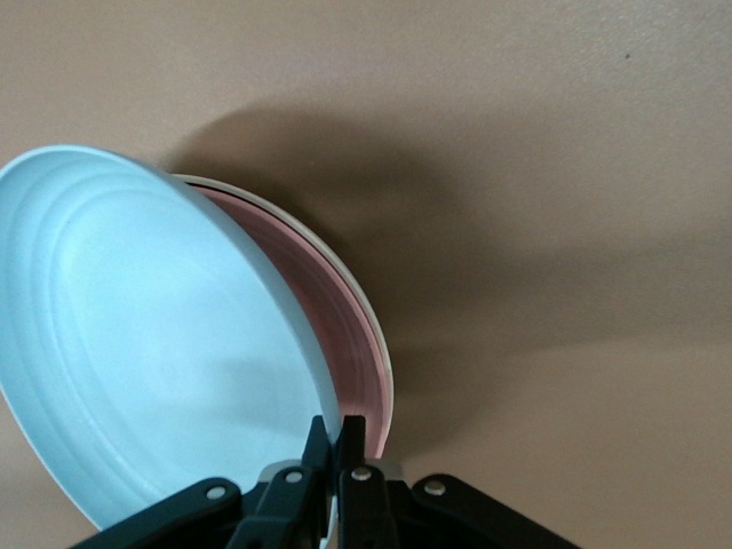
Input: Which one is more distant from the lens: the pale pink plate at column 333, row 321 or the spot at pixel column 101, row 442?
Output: The spot at pixel column 101, row 442 is the more distant one.
